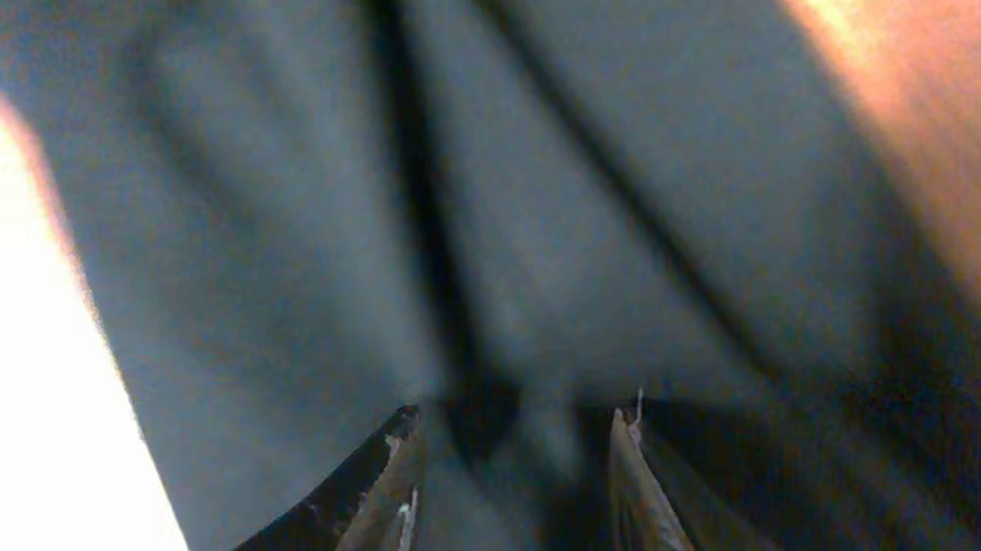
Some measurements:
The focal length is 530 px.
gripper axis vs the dark fabric @ column 193, row 82: inside 4.2 cm?
no
If the hand keeps moving straight where it points, how far until the fingertips are level with the dark fabric @ column 193, row 82?
5.6 cm
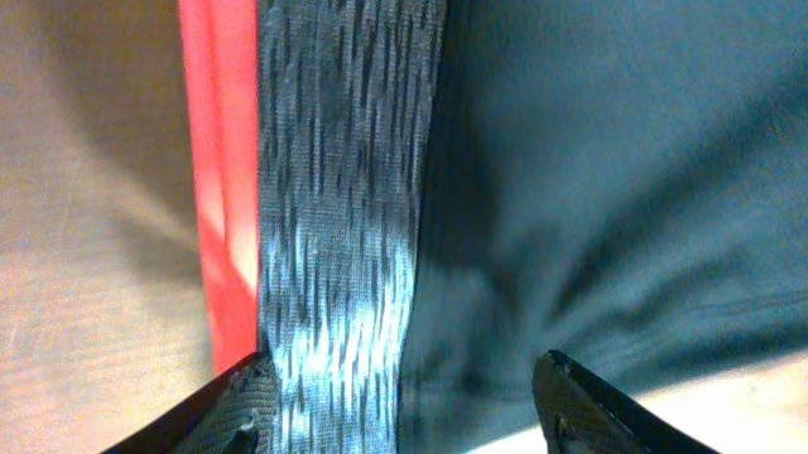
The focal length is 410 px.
If the hand keeps moving straight where it points, how far until the fingertips are level with the dark fabric @ column 612, row 246?
4.8 cm
